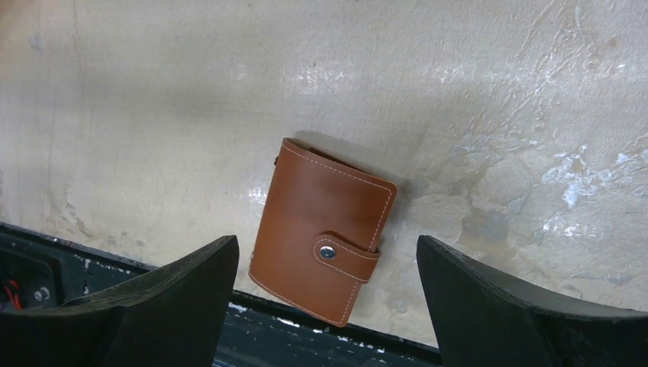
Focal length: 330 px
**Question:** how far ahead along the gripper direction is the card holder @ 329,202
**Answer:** approximately 4.5 centimetres

